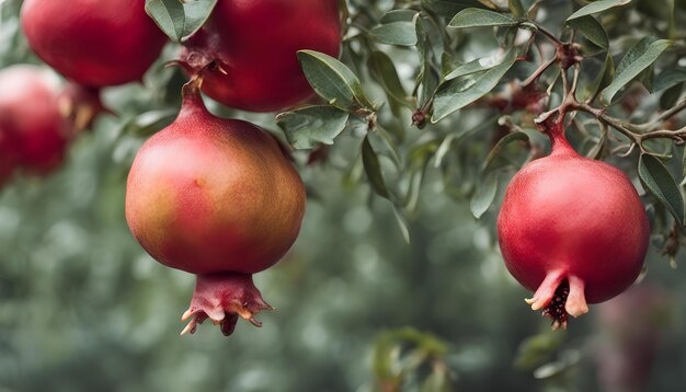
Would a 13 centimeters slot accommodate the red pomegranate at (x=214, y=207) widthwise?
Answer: yep
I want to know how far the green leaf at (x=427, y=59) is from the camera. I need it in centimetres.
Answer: 73.9
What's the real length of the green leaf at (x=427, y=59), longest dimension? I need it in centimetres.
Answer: 4.3
